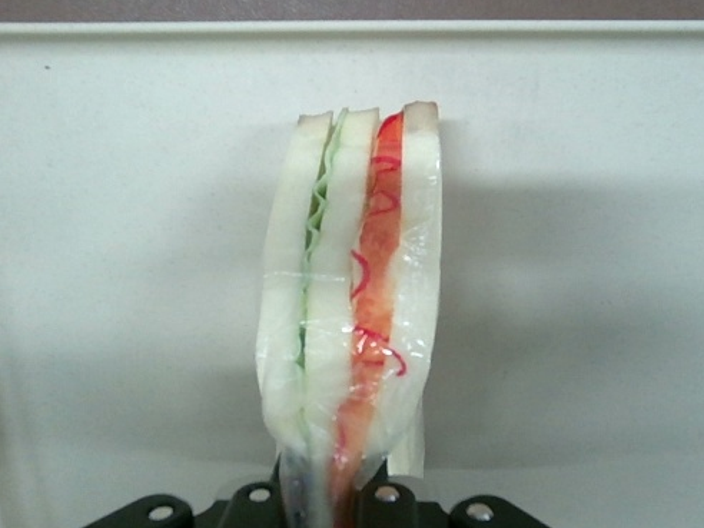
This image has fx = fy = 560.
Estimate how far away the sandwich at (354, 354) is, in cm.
13.4
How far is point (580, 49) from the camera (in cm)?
20.0
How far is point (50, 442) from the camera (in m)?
0.247
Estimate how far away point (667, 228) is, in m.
0.220
